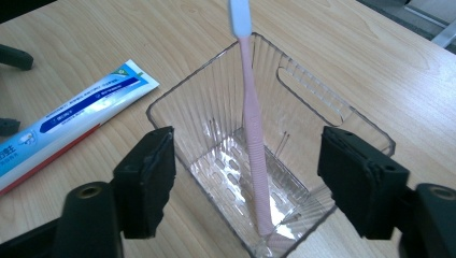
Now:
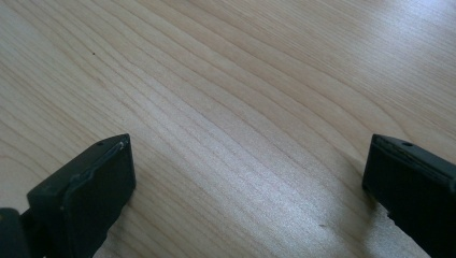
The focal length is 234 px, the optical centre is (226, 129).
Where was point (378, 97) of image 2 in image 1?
out of view
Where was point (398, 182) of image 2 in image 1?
on the gripper
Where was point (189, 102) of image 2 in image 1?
out of view
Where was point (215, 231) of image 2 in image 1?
out of view
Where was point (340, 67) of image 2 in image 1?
out of view
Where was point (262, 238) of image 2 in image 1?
out of view
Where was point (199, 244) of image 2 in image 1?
out of view
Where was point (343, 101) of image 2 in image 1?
out of view
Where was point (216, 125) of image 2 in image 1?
out of view
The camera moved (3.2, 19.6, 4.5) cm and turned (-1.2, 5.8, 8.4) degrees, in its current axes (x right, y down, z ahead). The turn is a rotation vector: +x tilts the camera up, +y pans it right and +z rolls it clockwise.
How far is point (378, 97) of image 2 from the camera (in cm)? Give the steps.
Match in image 1: out of view, so can't triangulate
Depth ≈ 11.5 cm
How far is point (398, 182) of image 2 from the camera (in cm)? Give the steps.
Match in image 1: it moves with the camera, so can't triangulate
Depth ≈ 7.0 cm
